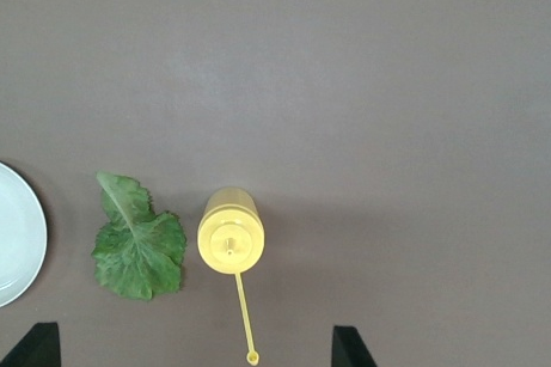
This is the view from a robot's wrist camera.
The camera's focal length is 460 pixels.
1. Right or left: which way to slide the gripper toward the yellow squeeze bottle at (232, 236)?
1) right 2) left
1) right
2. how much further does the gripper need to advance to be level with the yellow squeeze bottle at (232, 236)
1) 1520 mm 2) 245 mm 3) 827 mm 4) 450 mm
2) 245 mm
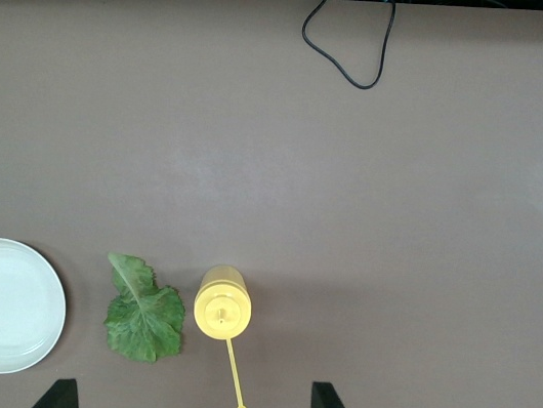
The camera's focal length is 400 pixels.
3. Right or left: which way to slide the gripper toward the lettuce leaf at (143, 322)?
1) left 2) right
1) left
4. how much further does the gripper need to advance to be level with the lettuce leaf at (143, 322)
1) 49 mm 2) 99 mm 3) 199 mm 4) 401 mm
4) 401 mm
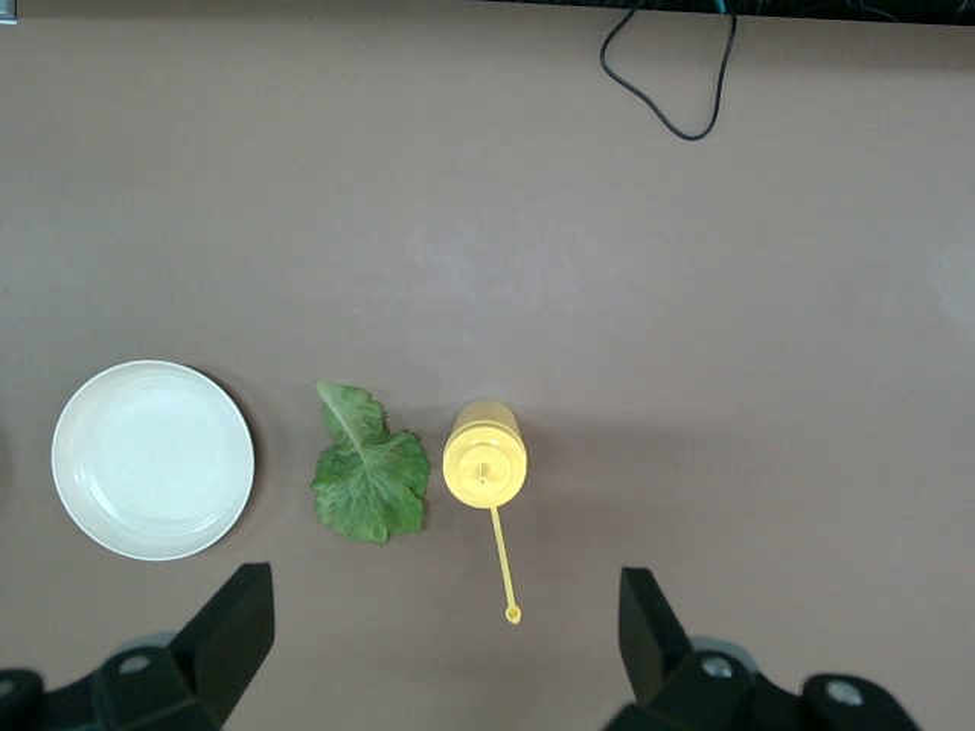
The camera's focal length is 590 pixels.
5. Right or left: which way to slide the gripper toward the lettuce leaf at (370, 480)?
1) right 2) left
2) left
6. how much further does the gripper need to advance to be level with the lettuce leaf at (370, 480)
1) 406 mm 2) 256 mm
1) 406 mm
